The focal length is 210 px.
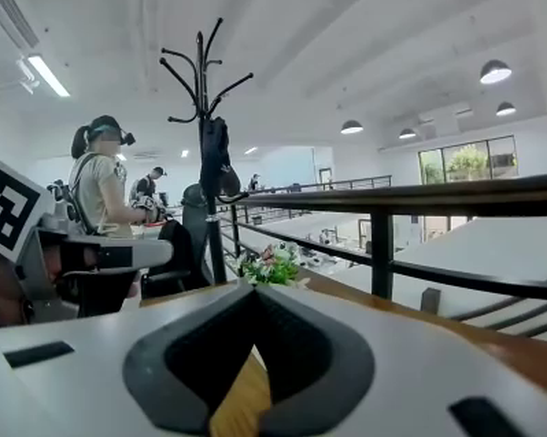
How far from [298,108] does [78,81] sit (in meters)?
4.802

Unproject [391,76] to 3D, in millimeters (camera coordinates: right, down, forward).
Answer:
(2837, -3180, 3825)

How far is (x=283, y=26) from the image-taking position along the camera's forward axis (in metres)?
2.500

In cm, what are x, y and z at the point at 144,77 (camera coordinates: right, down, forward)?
(-233.2, -251.9, 279.7)

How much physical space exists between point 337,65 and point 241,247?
4195 millimetres

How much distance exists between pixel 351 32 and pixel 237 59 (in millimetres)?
2133

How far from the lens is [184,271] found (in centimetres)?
118.3

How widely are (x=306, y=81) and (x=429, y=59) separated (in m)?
2.793

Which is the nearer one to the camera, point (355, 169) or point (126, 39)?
point (126, 39)

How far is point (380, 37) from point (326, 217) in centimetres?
433.8

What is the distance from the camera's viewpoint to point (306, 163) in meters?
5.655

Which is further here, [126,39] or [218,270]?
[126,39]

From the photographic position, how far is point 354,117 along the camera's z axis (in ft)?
16.891

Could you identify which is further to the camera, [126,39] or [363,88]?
[363,88]

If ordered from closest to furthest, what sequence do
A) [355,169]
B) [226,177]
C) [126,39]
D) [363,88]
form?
[226,177] < [126,39] < [363,88] < [355,169]

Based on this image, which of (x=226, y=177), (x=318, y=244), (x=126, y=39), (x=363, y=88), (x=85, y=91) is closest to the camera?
(x=226, y=177)

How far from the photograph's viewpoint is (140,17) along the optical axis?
151.6cm

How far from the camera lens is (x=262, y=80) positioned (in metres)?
3.994

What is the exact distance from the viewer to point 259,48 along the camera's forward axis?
2965 mm

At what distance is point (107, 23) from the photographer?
1.485 metres

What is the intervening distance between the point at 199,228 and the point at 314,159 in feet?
16.184

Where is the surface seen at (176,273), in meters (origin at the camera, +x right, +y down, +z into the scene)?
(-0.565, 0.337, 1.147)

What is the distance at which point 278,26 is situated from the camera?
248.4cm
